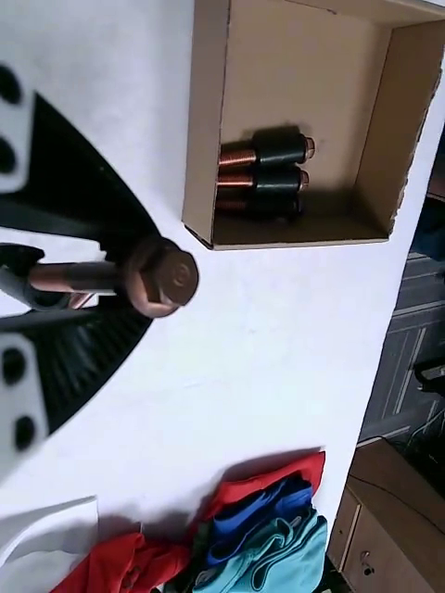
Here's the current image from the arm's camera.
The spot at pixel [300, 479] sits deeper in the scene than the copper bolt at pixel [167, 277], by 15.8 inches.
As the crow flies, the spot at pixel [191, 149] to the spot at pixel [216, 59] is 2.3 inches.
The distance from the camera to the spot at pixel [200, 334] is 14.7 inches.
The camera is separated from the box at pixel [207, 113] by 10.1 inches.
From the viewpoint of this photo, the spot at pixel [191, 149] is 11.2 inches away.
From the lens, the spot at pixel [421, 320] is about 73.1 inches away.
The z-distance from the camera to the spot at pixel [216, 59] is 9.5 inches.
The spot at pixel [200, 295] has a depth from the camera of 14.0 inches.
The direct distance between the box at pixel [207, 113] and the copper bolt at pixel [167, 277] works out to 7.0 inches.
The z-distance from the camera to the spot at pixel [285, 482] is 19.7 inches.
